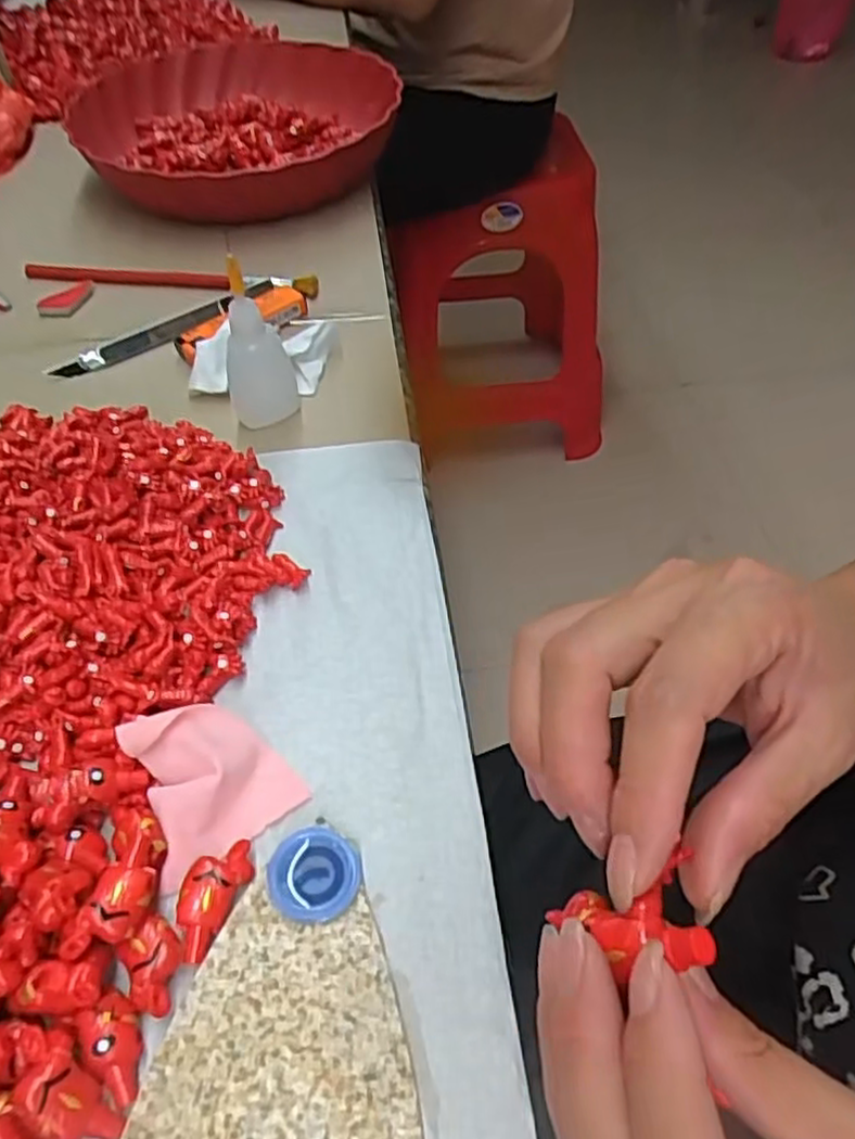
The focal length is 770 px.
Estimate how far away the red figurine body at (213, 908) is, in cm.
24.8
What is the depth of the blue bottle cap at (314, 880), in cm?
25.4
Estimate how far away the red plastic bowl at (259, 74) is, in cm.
57.3
